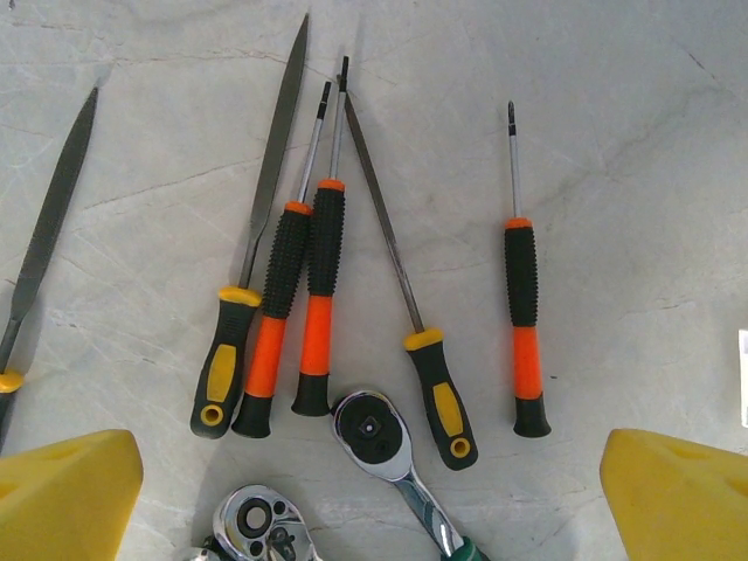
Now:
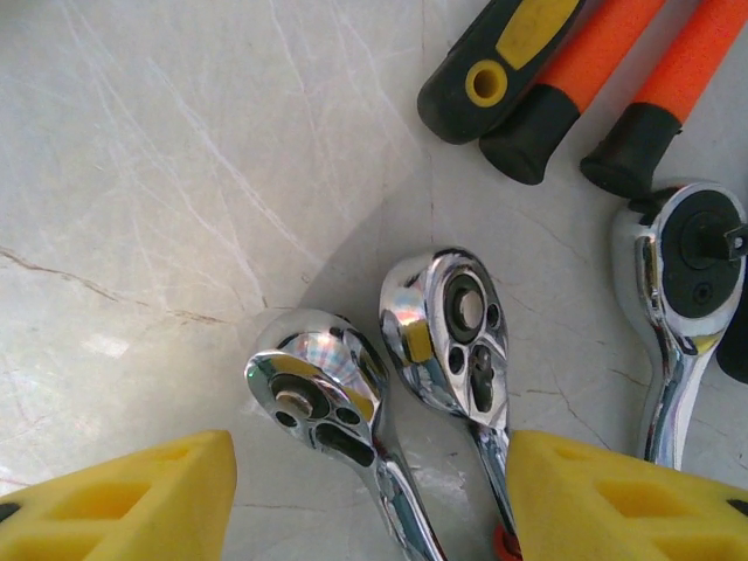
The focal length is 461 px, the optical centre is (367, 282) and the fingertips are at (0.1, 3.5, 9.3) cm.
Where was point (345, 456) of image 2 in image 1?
out of view
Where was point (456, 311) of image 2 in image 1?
[246, 524]
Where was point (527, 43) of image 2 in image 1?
[221, 389]
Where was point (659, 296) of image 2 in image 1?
[358, 461]
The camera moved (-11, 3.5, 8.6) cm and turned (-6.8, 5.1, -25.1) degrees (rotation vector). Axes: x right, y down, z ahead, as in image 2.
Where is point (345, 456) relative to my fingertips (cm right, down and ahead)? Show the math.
Match in image 1: out of view, so can't triangulate
Depth ~ 10.0 cm
Right of the camera = (x - centre x) * depth / focal length = (345 - 367) * 10.0 / 461 = -0.5 cm
Down from the camera = (y - centre y) * depth / focal length = (456 - 282) * 10.0 / 461 = 3.8 cm
From the fingertips = (right, down, depth) - fingertips = (-0.5, 3.8, 10.0) - (0.1, 3.5, 9.3) = (-0.6, 0.3, 0.7) cm
Is that point where the fingertips would close? maybe
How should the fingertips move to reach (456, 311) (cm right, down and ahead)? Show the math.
Match in image 1: (246, 524)
Lens distortion: small
Corrected for the turn = (246, 524) rotated by (6.8, -5.1, 25.1) degrees = (129, 386)
Disparity in x = 129 - 456 = -327 px
Pixels from centre = 129 - 367 = -238 px
Depth = (focal length * move right - pixels from centre * move ahead) / disparity = (461 * (-11) - (-238) * 8.6) / (-327) = (-5071 - (-2046.8)) / (-327) = -3024.2 / (-327) = 9.2 cm
Right of the camera = (x - centre x) * depth / focal length = (456 - 367) * 9.2 / 461 = 1.8 cm
Down from the camera = (y - centre y) * depth / focal length = (311 - 282) * 9.2 / 461 = 0.6 cm
From the fingertips = (right, down, depth) - fingertips = (1.8, 0.6, 9.2) - (0.1, 3.5, 9.3) = (1.7, -2.9, -0.1) cm
Is that point where the fingertips would close? no
